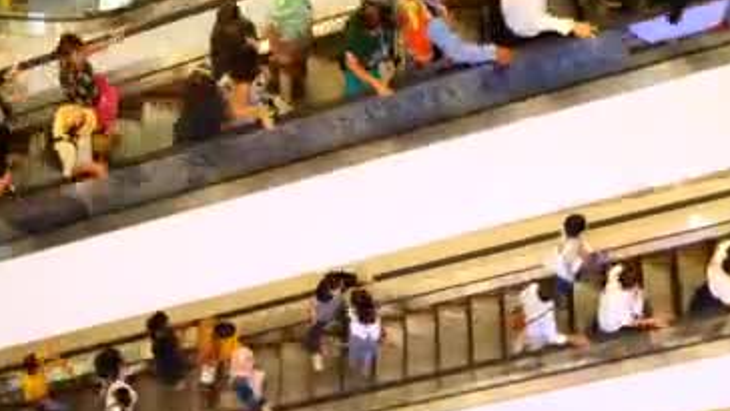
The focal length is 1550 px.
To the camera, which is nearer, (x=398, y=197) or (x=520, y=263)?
(x=398, y=197)

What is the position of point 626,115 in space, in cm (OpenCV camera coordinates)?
(153, -53, 902)

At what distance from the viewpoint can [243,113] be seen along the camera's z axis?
9.45 meters

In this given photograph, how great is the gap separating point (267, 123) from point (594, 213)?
10.7 feet

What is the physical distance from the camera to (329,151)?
31.3 ft

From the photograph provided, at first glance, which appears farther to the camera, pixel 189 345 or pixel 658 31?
pixel 189 345

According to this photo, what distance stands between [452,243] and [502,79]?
136 inches

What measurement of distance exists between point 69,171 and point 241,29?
1709 millimetres

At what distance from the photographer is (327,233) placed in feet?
33.3

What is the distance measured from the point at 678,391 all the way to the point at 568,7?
135 inches

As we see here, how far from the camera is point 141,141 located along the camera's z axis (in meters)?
10.2

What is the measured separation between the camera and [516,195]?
973 cm

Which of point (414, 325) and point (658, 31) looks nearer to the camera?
point (658, 31)

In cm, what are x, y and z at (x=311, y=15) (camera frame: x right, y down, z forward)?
(-33, -120, 977)

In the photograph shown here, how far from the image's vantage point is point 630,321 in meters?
10.6

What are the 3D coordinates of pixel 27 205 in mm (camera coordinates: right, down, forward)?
(-2205, -1, 10226)

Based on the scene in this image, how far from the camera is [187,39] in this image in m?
10.9

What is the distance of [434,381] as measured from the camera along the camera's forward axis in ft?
37.0

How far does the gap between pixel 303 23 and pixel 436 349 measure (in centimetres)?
340

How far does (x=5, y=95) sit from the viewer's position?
1037 centimetres

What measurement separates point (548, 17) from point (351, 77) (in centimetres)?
131
